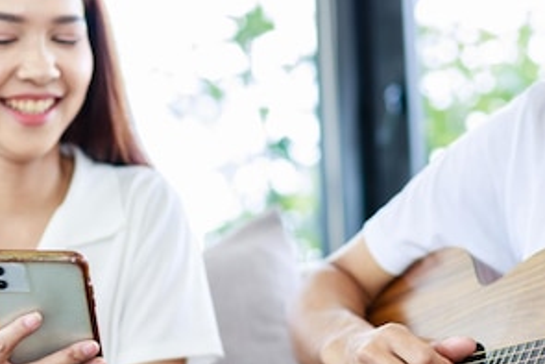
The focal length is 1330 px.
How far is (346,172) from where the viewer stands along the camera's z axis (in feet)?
9.72

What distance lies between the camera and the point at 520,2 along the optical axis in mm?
2671

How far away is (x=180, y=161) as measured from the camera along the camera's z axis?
344cm

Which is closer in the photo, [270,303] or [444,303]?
[444,303]

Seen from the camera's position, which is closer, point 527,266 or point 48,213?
point 527,266

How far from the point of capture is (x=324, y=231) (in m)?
3.06

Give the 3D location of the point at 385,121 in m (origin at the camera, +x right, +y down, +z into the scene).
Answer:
(0.25, -0.13, 2.93)

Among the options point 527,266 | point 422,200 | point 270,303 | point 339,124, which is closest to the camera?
point 527,266

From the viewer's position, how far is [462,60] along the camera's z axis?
2.81 metres

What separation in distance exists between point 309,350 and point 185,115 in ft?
5.29

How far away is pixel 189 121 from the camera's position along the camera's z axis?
135 inches

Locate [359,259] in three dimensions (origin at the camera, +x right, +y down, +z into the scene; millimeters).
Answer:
(127, 113, 1939)

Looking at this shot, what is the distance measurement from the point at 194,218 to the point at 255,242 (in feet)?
3.83

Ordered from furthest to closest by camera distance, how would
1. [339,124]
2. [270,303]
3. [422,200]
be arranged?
[339,124] > [270,303] > [422,200]

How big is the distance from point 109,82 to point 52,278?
25.2 inches

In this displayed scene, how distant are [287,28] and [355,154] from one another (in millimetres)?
394

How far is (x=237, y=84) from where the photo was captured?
3321 mm

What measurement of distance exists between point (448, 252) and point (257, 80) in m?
1.54

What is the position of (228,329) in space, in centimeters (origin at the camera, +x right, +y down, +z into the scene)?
(-7, 24, 214)

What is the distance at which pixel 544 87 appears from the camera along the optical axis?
172cm

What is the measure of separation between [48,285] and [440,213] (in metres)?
0.59

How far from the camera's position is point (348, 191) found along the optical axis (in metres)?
2.96
